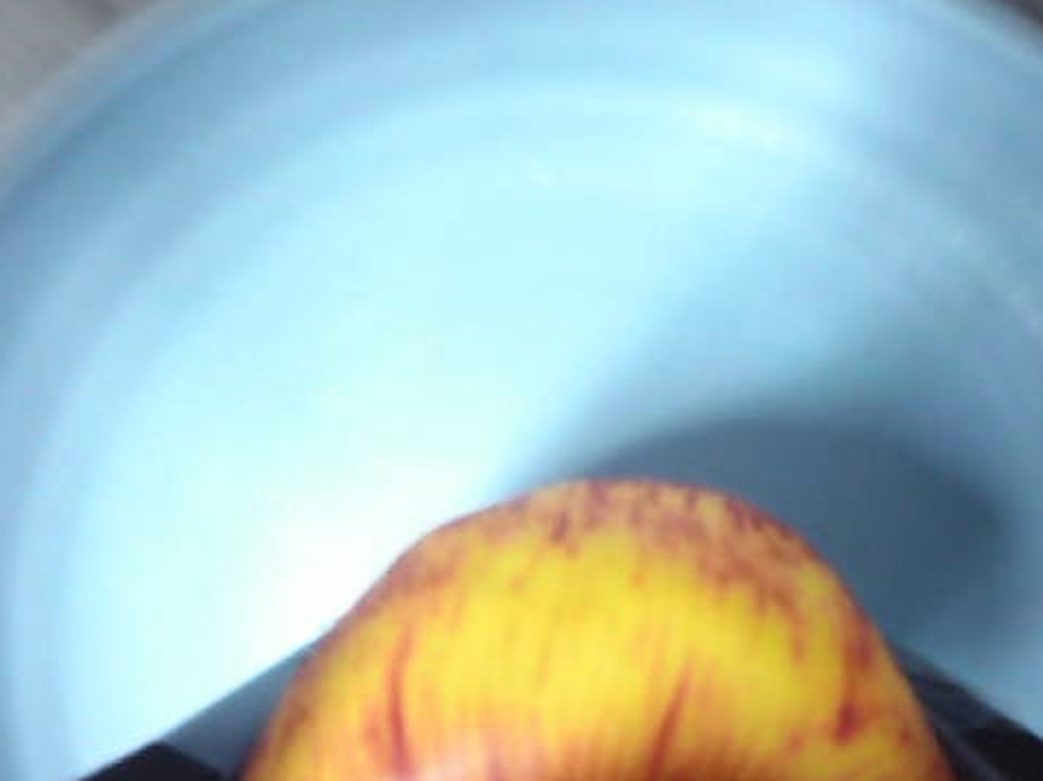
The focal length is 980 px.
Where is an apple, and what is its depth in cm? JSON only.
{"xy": [615, 694], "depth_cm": 7.3}
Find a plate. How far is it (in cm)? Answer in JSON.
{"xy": [405, 235], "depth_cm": 14.7}
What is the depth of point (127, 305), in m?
0.15
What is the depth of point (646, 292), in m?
0.14
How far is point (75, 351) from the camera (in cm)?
14.6
